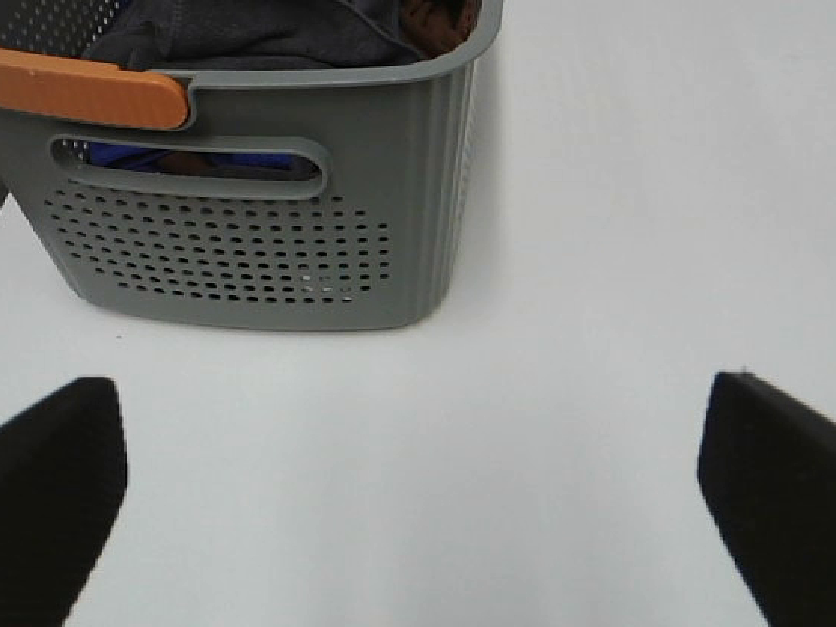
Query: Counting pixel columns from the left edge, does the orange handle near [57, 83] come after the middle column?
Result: no
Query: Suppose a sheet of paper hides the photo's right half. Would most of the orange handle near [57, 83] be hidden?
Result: no
